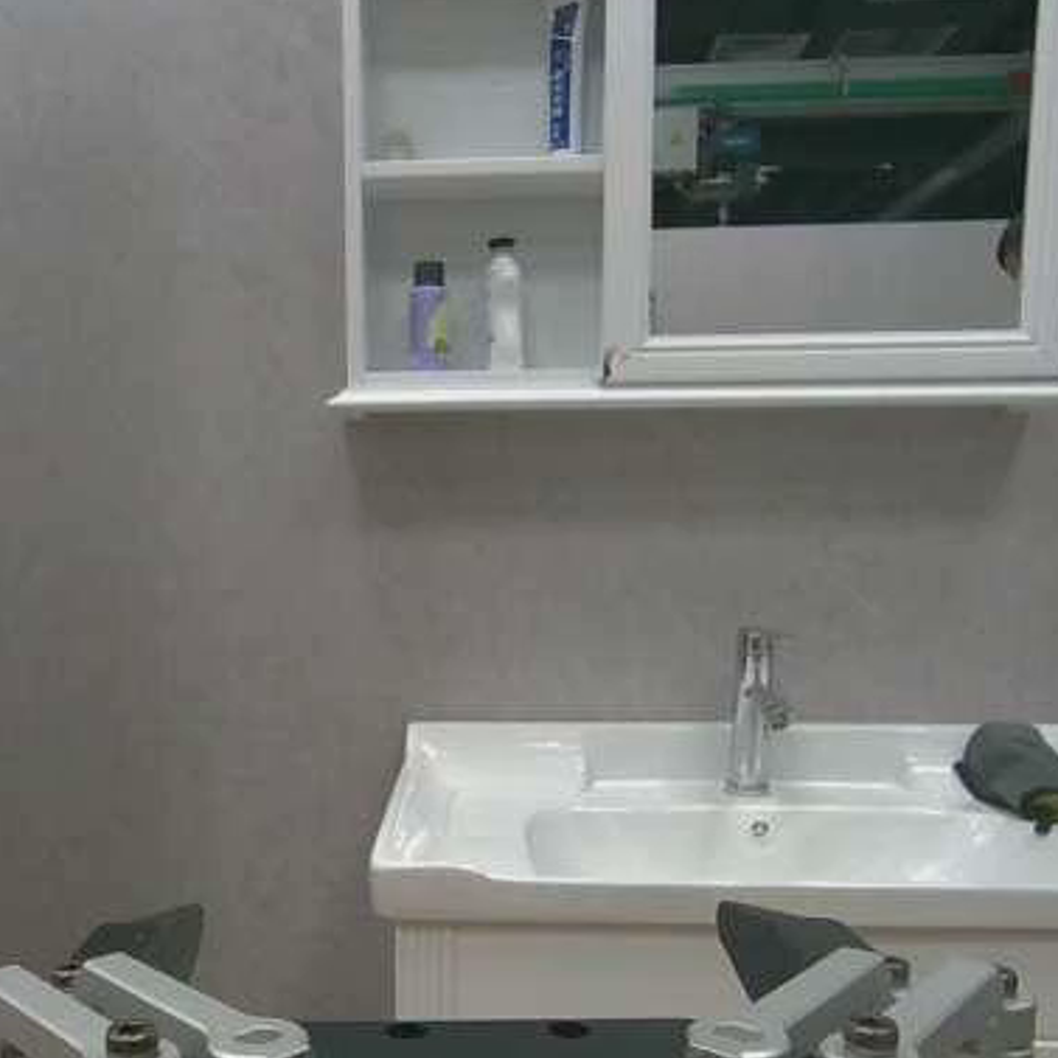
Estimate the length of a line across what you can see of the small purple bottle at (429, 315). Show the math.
Actual size ~ 11.6 cm
Endpoints: (429, 259), (429, 369)
Size in pixels = 369 - 259 = 110 px
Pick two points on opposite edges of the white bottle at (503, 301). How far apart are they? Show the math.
Actual size ~ 14.0 cm
Endpoints: (501, 236), (507, 371)
Size in pixels = sqrt((507 - 501)**2 + (371 - 236)**2) = 135 px
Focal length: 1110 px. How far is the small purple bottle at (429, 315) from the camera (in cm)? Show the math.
Depth = focal length * actual size / size in pixels = 1110 * 11.6 / 110 = 117.1 cm
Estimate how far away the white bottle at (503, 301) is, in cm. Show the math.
Depth = focal length * actual size / size in pixels = 1110 * 14.0 / 135 = 115.1 cm
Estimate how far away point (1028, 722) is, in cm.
124.6
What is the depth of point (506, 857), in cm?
100.5
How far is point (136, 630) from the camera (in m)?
1.302
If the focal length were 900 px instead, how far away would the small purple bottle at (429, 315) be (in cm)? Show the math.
Depth = focal length * actual size / size in pixels = 900 * 11.6 / 110 = 94.9 cm
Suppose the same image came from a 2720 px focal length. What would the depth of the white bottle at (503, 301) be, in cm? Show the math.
Depth = focal length * actual size / size in pixels = 2720 * 14.0 / 135 = 282.1 cm
